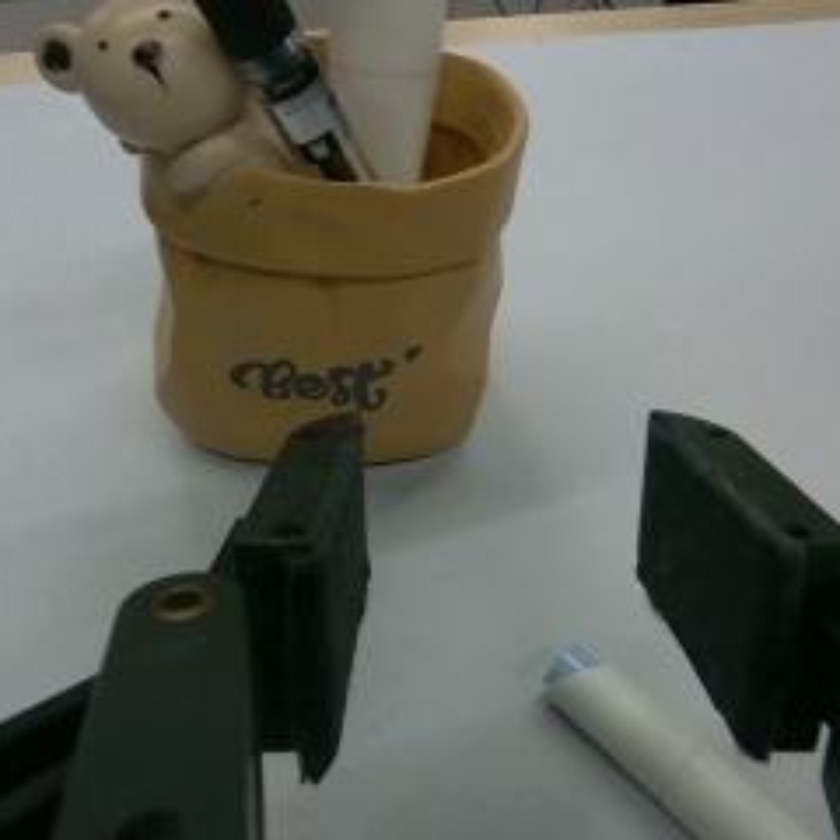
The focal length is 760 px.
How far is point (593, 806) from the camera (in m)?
0.137
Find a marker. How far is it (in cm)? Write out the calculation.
Position in the image: (698, 789)
Endpoints: (649, 785), (694, 735)
Size in the image = sqrt((694 - 649)**2 + (785 - 735)**2) = 67 px
True size ~ 1.2 cm
Distance = focal length * true size / size in the image = 760 * 1.2 / 67 = 13.6 cm
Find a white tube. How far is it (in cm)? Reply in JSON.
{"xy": [411, 36], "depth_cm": 15.0}
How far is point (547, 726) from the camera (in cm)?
14.7
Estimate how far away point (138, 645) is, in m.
0.063
